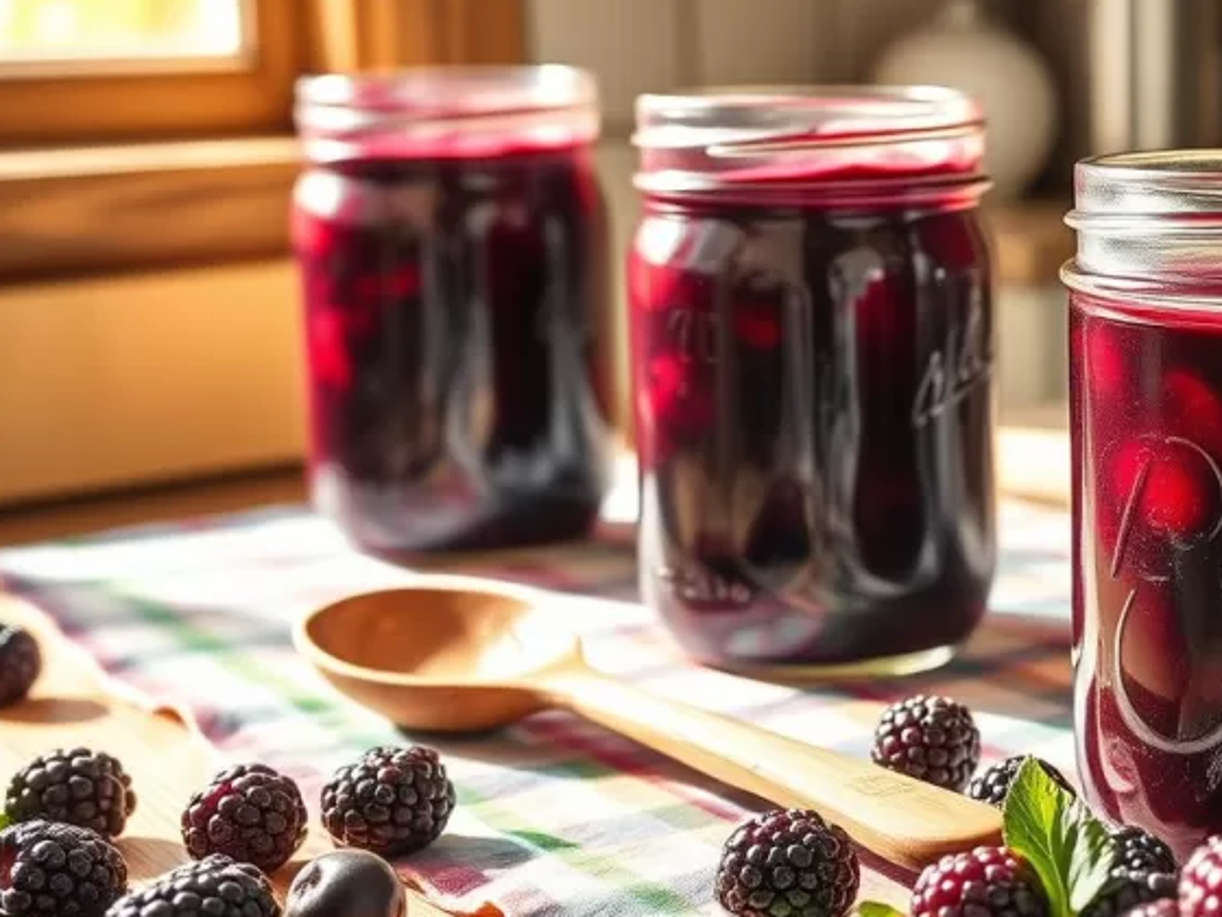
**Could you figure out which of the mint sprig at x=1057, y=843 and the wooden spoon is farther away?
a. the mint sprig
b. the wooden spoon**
b. the wooden spoon

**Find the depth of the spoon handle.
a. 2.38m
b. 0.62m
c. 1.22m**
b. 0.62m

